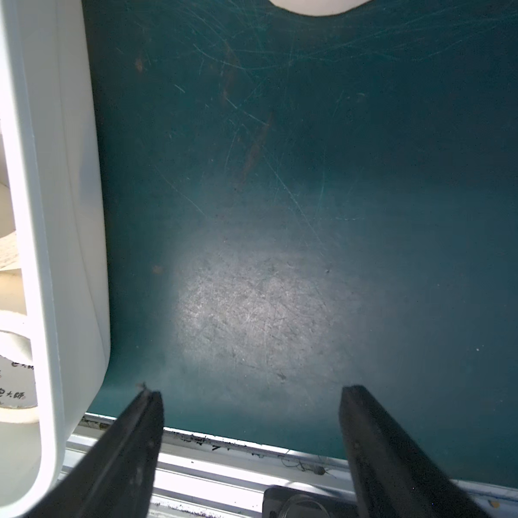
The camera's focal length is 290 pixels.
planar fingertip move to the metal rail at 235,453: 0.8 cm to the left and 17.7 cm down
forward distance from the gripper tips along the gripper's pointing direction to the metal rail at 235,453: 9.4 cm
